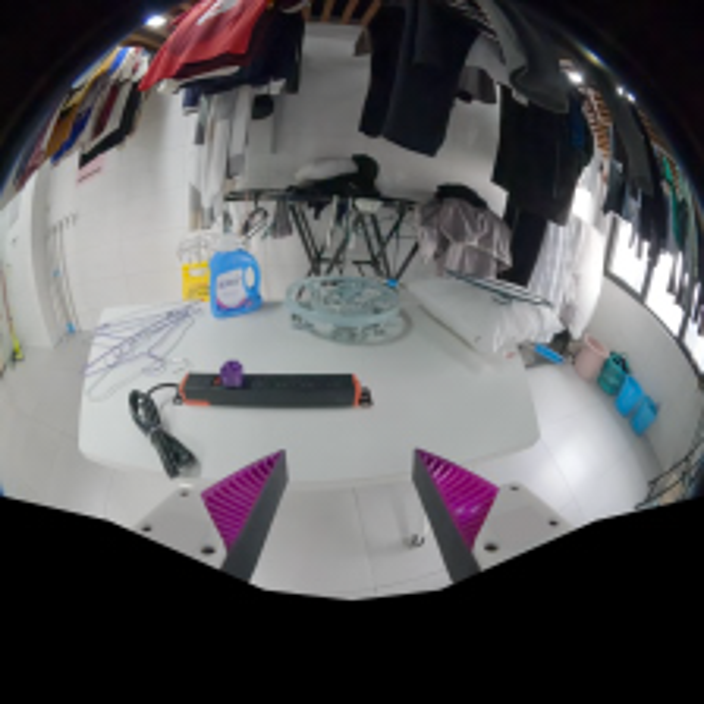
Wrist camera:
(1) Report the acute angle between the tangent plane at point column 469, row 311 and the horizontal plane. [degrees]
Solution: 41
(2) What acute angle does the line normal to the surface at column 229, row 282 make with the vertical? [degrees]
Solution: 90
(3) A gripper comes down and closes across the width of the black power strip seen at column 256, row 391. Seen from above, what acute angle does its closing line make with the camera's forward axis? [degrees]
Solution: 10
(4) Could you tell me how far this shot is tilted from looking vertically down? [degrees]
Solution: 57
